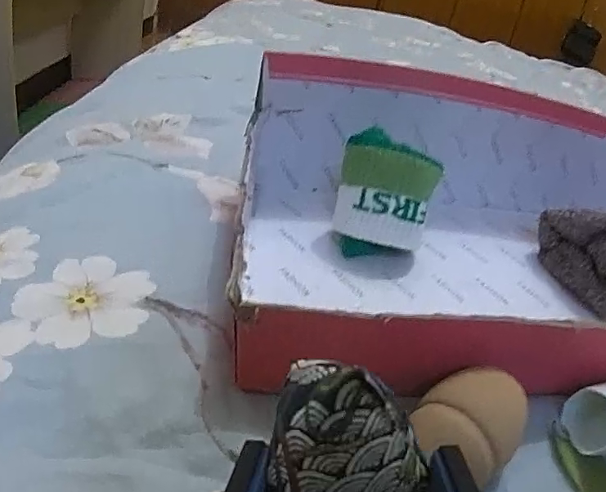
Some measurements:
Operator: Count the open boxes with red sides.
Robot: One
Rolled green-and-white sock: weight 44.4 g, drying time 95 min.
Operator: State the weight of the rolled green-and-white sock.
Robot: 44.4 g
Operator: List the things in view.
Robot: A red box with a white interior, a rolled green-and-white sock, a dark grey knitted item, a dark wave-patterned fabric item, tan rounded objects, a partly visible white and green object, and a light blue floral bedspread.
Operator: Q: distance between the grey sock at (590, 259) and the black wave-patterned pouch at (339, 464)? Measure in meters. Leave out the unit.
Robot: 0.222
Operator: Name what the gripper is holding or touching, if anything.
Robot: A dark wave-patterned fabric item
